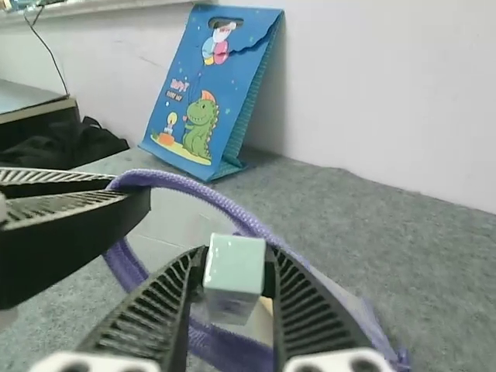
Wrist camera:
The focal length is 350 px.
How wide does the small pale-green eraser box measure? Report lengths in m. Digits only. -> 0.020
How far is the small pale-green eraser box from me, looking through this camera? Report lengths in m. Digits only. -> 0.114
